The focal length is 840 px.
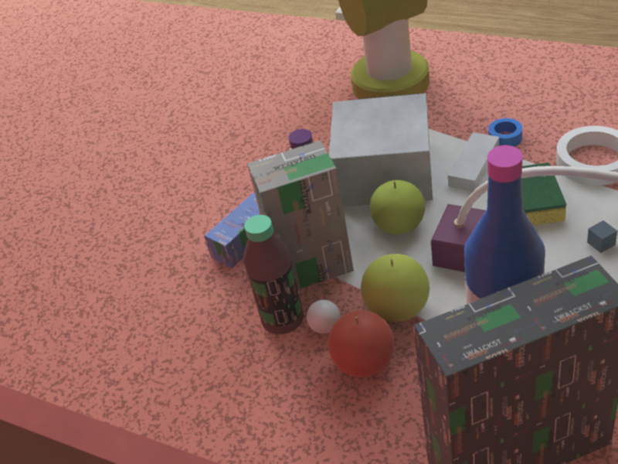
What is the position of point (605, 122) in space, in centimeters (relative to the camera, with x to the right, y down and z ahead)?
(43.0, -15.9, 121.9)

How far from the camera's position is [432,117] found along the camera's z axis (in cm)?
129.3

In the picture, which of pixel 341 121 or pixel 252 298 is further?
pixel 341 121

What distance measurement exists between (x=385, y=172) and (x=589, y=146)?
0.30 metres

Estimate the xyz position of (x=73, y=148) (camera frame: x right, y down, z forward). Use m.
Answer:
(-0.387, -0.138, 1.382)

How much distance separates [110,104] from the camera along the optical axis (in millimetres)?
1465

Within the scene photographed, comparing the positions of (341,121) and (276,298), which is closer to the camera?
(276,298)

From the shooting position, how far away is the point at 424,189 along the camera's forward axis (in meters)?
1.14

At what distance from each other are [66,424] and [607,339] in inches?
18.25

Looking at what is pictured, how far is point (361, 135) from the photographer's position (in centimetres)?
114.1

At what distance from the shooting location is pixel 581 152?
3.867 ft

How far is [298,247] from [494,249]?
0.31 meters

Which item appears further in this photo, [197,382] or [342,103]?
[342,103]

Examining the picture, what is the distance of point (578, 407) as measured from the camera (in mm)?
777

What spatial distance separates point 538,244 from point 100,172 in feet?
2.52

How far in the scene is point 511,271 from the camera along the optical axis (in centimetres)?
77.6

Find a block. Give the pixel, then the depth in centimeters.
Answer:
(472, 162), 116.7 centimeters

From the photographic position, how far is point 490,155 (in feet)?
2.41

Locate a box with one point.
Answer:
[523,371]
